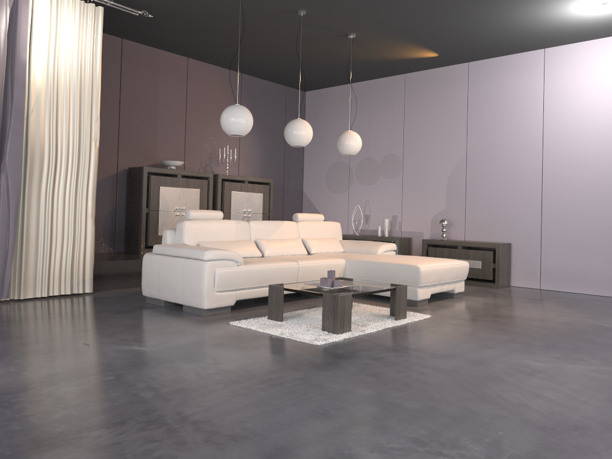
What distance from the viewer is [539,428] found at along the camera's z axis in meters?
2.13

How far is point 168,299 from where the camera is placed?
4524mm

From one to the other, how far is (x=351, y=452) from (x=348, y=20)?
4.95m

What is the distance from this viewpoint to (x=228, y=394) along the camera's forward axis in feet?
7.94

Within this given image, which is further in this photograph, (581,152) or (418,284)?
(581,152)

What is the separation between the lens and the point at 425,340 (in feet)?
11.9

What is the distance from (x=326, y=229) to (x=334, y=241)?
19cm

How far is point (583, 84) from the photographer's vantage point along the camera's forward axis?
630cm

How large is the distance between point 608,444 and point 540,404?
16.8 inches

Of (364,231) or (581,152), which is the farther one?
(364,231)

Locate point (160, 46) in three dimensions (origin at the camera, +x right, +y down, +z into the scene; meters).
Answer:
(-1.92, -2.06, 6.98)

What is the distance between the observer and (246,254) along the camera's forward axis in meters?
5.14

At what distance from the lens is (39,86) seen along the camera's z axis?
482 centimetres

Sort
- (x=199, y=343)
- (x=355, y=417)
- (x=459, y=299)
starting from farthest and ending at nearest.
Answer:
(x=459, y=299) → (x=199, y=343) → (x=355, y=417)

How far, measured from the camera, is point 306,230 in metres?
6.09

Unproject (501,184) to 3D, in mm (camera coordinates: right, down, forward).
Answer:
(2556, -248, 6913)

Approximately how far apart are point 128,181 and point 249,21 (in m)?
2.51

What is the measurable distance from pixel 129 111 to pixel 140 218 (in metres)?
1.41

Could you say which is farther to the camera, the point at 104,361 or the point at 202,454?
the point at 104,361

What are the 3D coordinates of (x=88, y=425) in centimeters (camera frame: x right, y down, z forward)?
(-83, 85, 203)

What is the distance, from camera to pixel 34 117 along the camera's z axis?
479 centimetres

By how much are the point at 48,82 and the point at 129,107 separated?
74.2 inches

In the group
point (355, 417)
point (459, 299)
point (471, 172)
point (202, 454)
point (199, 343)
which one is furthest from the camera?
point (471, 172)
